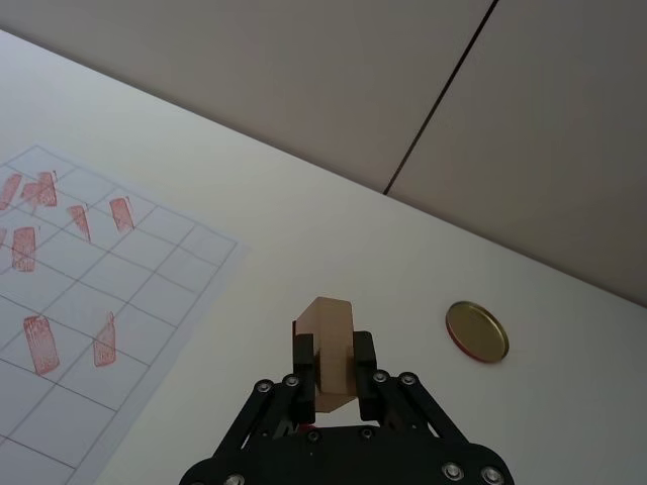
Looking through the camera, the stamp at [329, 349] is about 6 inches away.
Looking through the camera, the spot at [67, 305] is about 10 inches away.
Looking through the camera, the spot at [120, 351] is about 10 inches away.
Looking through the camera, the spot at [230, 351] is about 11 inches away.
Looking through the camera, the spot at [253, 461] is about 4 inches away.
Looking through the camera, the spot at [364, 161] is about 20 inches away.
